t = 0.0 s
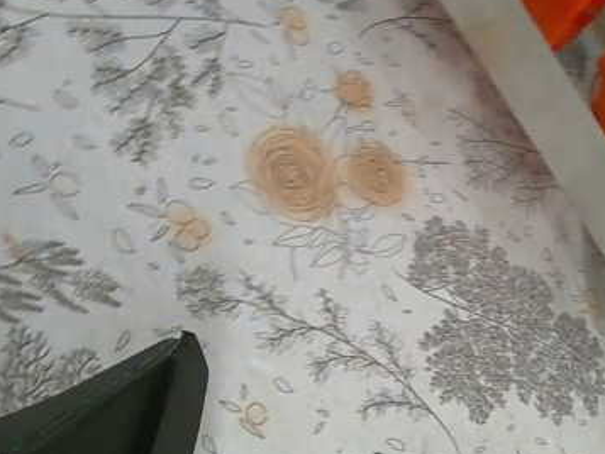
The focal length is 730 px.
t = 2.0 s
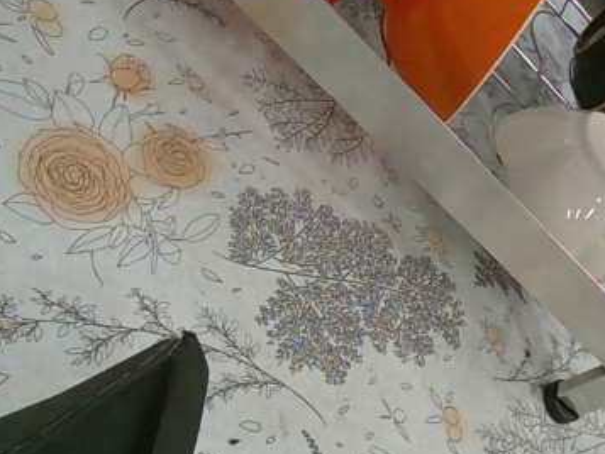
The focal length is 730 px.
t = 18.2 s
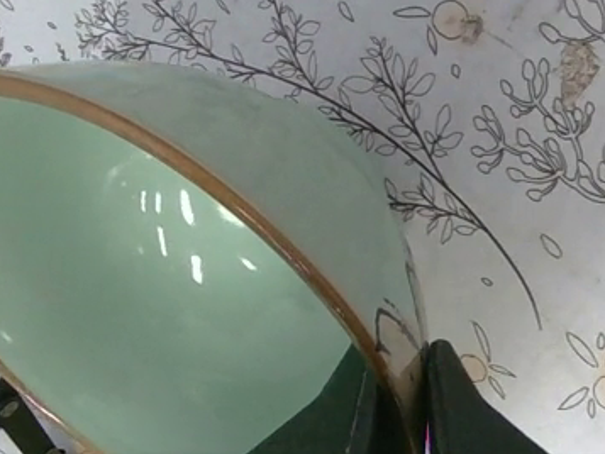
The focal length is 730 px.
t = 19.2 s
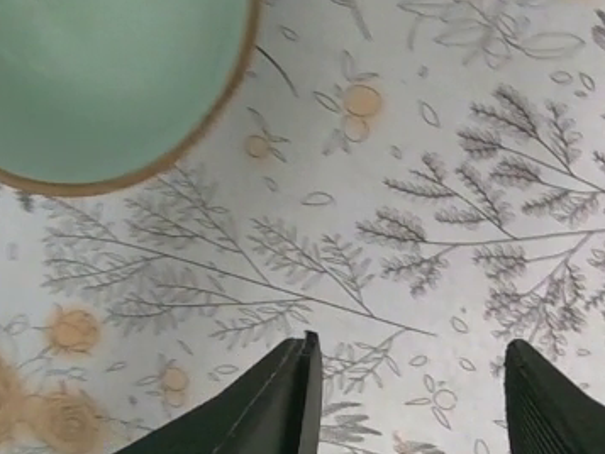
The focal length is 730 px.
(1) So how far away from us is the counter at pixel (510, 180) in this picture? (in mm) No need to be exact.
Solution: Depth: 249mm.
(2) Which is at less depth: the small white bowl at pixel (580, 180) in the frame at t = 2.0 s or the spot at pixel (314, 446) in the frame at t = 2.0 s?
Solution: The spot at pixel (314, 446) in the frame at t = 2.0 s, it seems.
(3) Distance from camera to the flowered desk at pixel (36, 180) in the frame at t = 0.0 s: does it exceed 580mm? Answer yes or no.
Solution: No
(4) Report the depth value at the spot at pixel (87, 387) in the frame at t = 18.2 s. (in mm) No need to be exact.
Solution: Close to 192mm.
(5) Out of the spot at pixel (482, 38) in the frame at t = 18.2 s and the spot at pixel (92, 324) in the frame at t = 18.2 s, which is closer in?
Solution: It looks like the spot at pixel (482, 38) in the frame at t = 18.2 s is nearer.
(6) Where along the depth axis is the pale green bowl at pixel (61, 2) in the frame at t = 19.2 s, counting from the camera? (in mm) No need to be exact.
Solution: Its depth is about 266mm.
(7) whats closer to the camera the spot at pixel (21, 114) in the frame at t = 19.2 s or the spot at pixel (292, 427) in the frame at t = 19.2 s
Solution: The spot at pixel (292, 427) in the frame at t = 19.2 s sits closer.
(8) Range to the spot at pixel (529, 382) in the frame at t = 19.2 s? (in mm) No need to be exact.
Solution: About 109mm.
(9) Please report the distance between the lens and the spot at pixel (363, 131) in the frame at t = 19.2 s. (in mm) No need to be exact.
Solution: About 262mm from the camera.
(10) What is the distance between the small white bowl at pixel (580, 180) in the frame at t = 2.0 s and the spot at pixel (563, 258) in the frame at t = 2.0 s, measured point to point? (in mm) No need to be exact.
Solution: About 46mm, straight-line.
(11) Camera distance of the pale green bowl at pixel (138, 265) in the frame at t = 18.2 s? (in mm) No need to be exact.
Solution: Estimated at 190mm.
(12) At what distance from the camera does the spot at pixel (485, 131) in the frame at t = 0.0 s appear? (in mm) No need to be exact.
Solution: 357mm.
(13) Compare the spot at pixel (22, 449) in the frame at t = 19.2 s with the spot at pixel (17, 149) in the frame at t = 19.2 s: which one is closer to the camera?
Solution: The spot at pixel (17, 149) in the frame at t = 19.2 s, it seems.
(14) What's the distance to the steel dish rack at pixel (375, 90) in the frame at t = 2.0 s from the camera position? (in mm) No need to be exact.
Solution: It's 289mm away.
